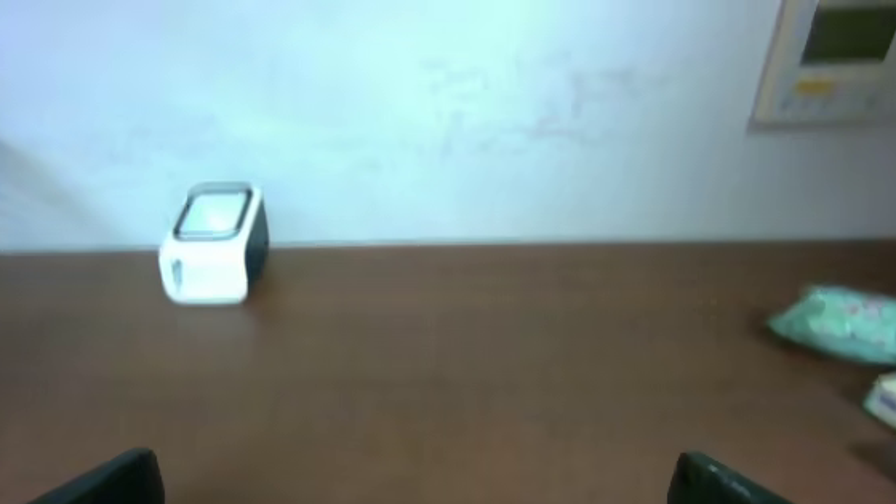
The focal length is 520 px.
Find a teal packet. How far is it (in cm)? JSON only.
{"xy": [860, 327], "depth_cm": 39.6}
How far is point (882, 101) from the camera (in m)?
0.54
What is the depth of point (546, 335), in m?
0.47
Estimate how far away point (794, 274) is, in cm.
55.2
